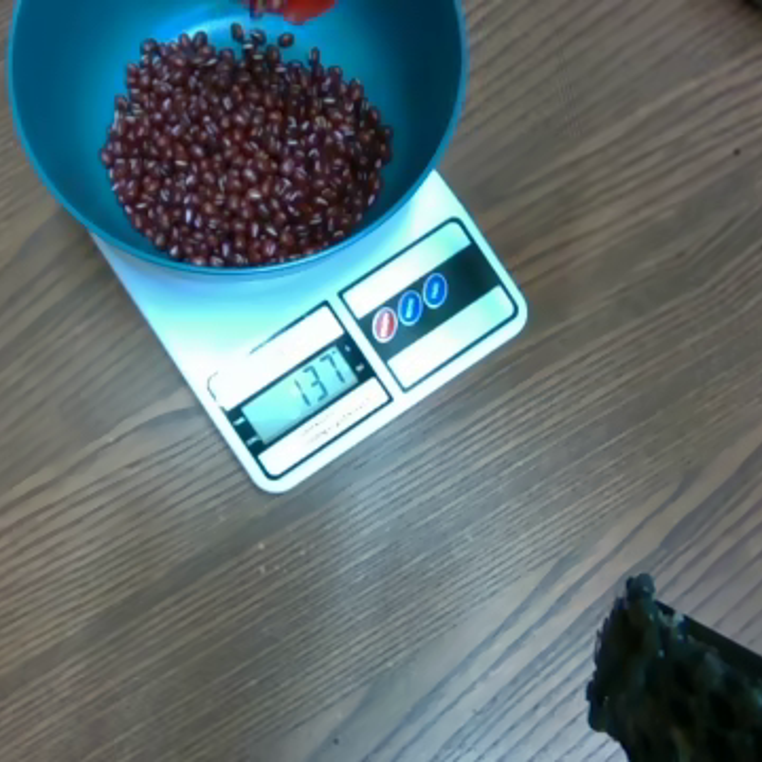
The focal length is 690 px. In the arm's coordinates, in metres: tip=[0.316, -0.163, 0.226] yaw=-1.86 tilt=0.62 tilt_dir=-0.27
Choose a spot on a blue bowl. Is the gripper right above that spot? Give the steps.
Blue bowl: at (394, 41)
Going straight down, the gripper lands at: (288, 536)
Gap right in the image ~ 0.044 m
Gap up in the image ~ 0.211 m
Image right, in the arm's axes = (cos(yaw), sin(yaw)) = (cos(-1.86), sin(-1.86)) = (-0.285, -0.958)
Image up, in the arm's axes = (-sin(yaw), cos(yaw)) = (0.958, -0.285)
Move = gap right * image right + gap up * image up = 0.044 * (-0.285, -0.958) + 0.211 * (0.958, -0.285) = (0.190, -0.102) m
New position = tip + move = (0.316, -0.163) + (0.190, -0.102) = (0.506, -0.265) m
Length of the move = sqrt(0.190**2 + (-0.102)**2) = 0.216 m
Lined up (within 0.02 m)? 0.216 >= 0.02, so no
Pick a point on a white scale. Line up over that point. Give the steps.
White scale: at (314, 348)
Going straight down, the gripper lands at: (288, 536)
Gap right in the image ~ 0.011 m
Gap up in the image ~ 0.086 m
Image right, in the arm's axes = (cos(yaw), sin(yaw)) = (cos(-1.86), sin(-1.86)) = (-0.285, -0.958)
Image up, in the arm's axes = (-sin(yaw), cos(yaw)) = (0.958, -0.285)
Move = gap right * image right + gap up * image up = 0.011 * (-0.285, -0.958) + 0.086 * (0.958, -0.285) = (0.079, -0.035) m
New position = tip + move = (0.316, -0.163) + (0.079, -0.035) = (0.395, -0.198) m
Length of the move = sqrt(0.079**2 + (-0.035)**2) = 0.086 m
Already lined up (within 0.02 m)? 0.086 >= 0.02, so no
